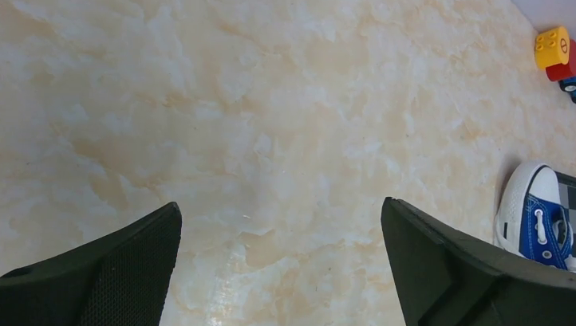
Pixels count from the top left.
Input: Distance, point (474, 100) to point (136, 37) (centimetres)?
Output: 40 centimetres
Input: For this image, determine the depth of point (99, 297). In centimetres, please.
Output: 8 centimetres
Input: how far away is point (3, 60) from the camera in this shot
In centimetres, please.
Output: 19 centimetres
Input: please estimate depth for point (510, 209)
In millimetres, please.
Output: 428 millimetres
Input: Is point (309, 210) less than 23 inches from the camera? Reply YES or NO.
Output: YES
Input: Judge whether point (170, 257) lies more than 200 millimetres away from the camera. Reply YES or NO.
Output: NO
